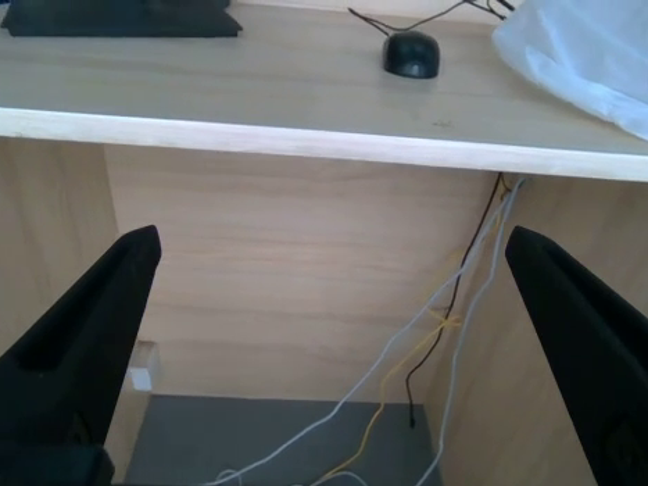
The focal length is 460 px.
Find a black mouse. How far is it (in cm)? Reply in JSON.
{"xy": [410, 46], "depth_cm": 41.1}
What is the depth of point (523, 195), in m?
0.78
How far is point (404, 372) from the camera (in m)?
1.13
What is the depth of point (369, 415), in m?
1.17
